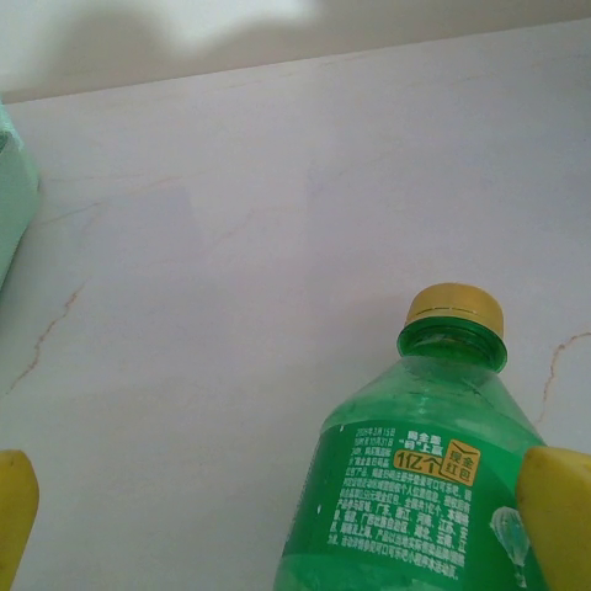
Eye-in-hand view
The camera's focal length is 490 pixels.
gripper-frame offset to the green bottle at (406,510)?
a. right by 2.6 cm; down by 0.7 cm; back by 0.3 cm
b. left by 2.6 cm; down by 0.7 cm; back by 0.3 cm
a
